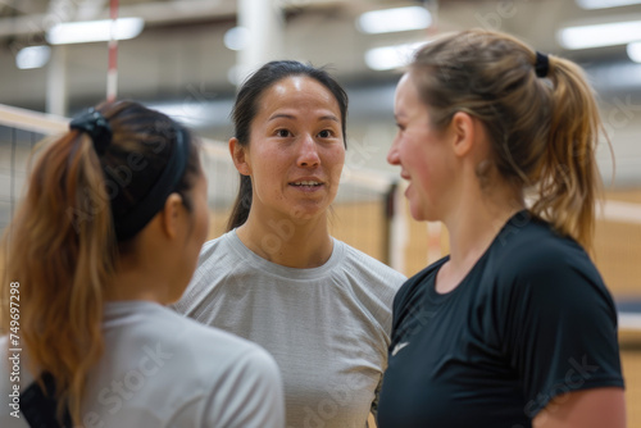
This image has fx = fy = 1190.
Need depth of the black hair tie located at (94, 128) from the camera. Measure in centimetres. Roughly 151.0 cm from the viewpoint.
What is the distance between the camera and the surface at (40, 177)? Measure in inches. Depth: 58.6 in.
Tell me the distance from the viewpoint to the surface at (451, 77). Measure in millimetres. Estimated at 1743 mm.
